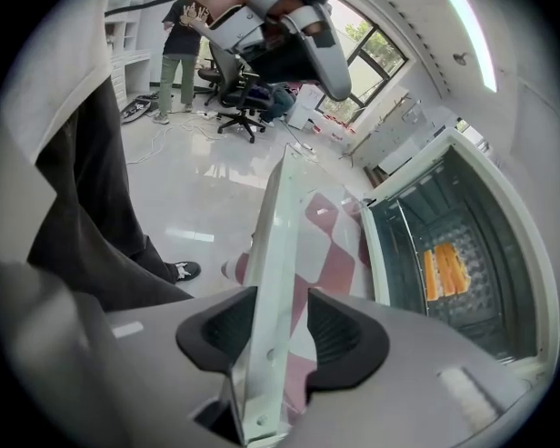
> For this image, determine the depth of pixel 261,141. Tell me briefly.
Around 1.54 metres.
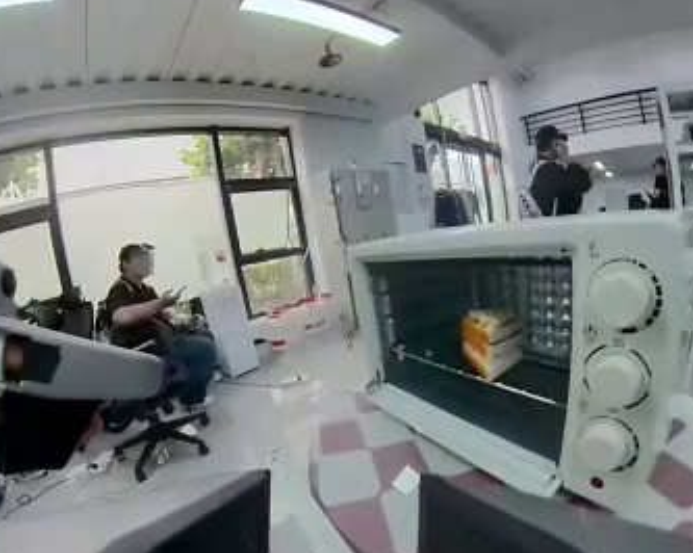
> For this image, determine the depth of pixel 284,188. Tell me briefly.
Around 3.72 metres.
